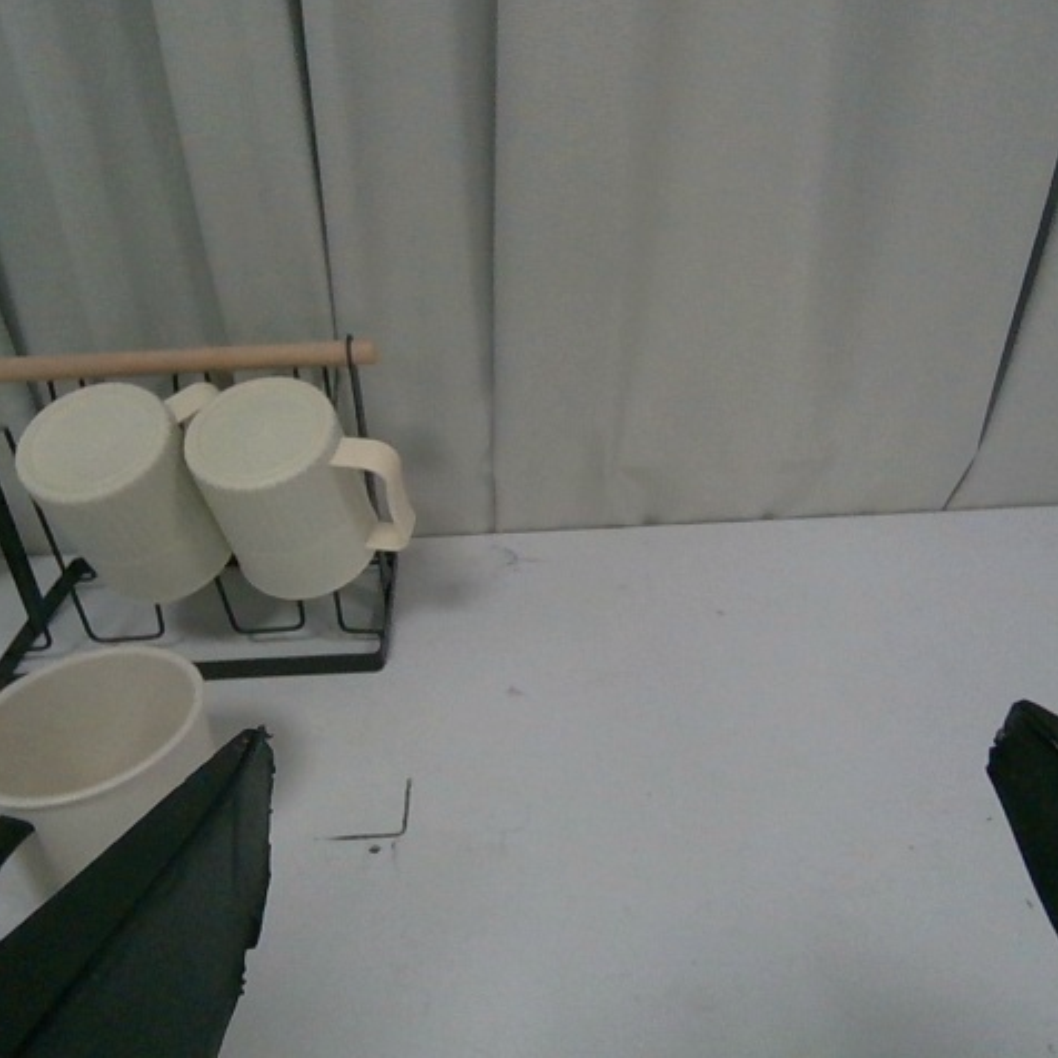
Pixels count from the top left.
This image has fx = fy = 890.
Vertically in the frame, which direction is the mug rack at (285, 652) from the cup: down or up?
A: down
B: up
A
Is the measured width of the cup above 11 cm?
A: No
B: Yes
A
